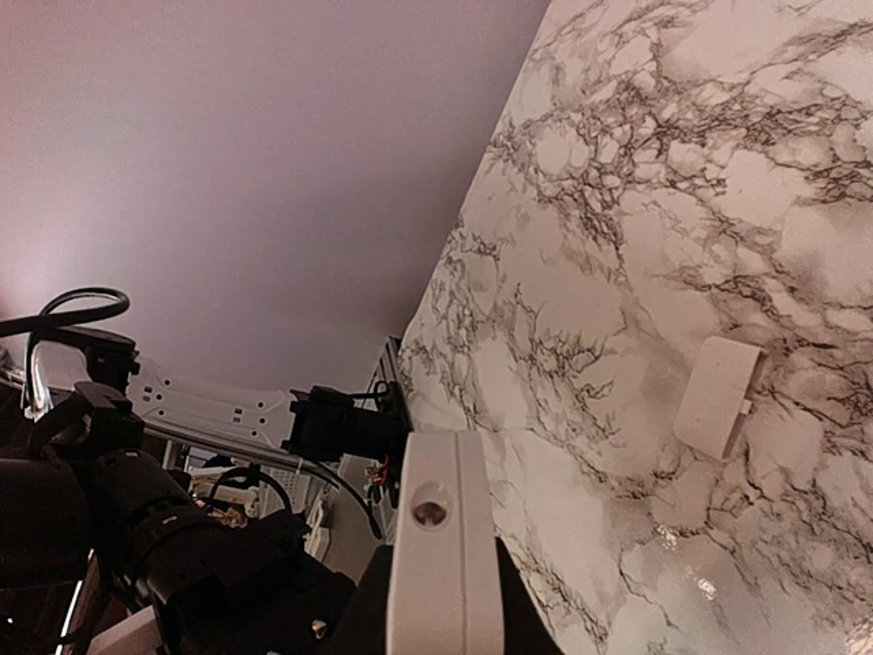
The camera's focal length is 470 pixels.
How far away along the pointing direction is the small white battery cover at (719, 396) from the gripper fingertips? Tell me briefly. 0.093m or so.
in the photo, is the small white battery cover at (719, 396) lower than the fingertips No.
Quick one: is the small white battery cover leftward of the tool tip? no
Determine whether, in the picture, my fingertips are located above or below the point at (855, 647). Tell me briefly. The fingertips appear above the point at (855, 647) in the picture.
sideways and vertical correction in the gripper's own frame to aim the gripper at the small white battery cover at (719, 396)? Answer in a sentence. Go 0.135m to the right and 0.027m down.
